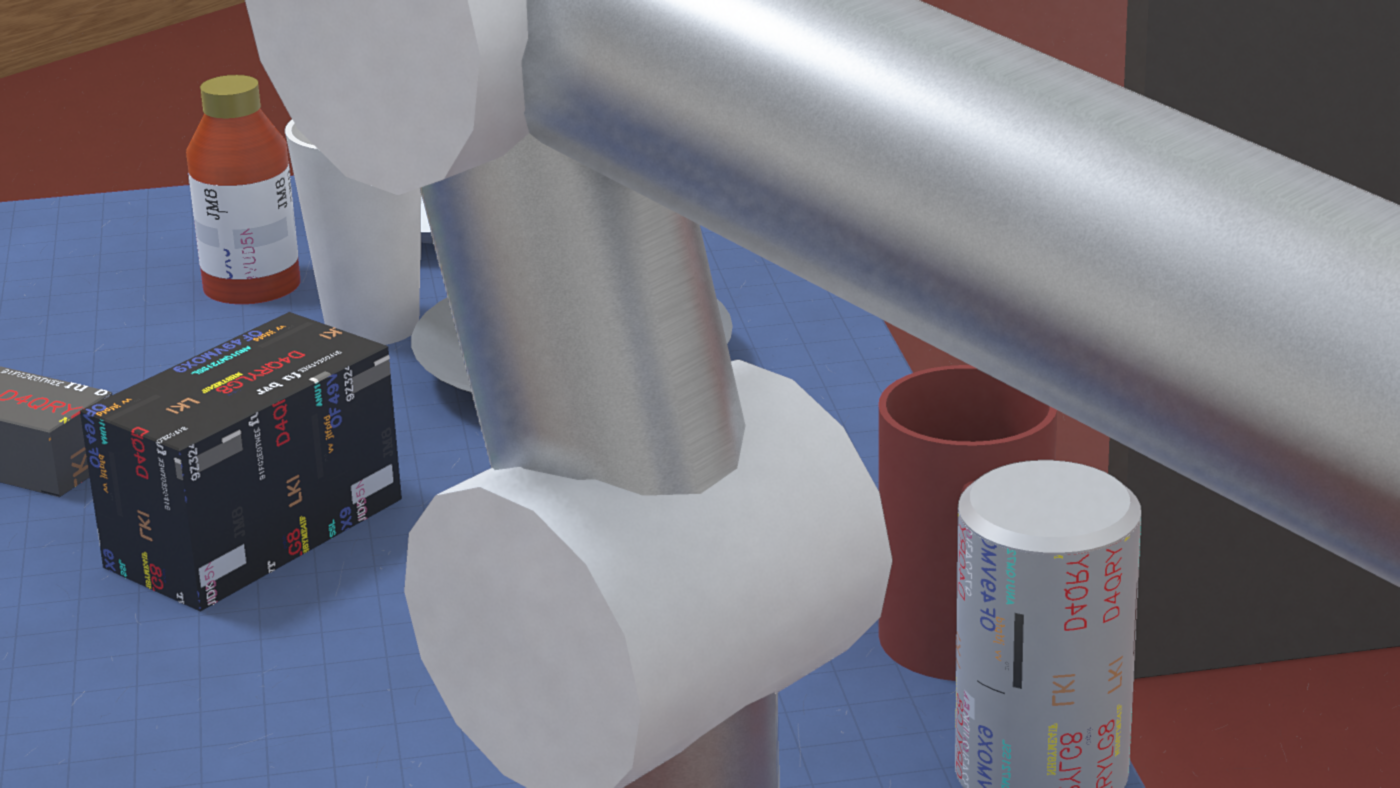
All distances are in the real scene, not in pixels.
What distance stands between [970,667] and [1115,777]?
7.1 cm

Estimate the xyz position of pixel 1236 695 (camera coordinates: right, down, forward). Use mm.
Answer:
(517, 290, 2625)

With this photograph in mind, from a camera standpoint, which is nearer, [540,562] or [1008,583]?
[540,562]

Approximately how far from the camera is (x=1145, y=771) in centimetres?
251.5

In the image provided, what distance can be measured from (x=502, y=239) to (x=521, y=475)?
0.07 meters

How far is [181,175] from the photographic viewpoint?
3925mm

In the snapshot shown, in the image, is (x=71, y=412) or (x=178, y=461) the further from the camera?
(x=71, y=412)

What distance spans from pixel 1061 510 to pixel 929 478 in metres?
0.10

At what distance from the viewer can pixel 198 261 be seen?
1.52 m

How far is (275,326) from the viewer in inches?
49.04

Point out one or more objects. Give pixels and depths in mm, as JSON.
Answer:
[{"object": "box", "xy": [242, 458], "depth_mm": 1170}, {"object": "cup", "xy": [359, 246], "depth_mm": 1379}]

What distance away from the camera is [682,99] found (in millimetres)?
687

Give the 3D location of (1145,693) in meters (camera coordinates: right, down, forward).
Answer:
(0.430, 0.289, 2.633)

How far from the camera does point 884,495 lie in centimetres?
109.7

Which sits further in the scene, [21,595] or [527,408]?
[21,595]

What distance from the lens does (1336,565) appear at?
2634 mm

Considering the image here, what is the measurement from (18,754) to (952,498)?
1.258ft

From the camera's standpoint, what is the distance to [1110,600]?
3.214ft
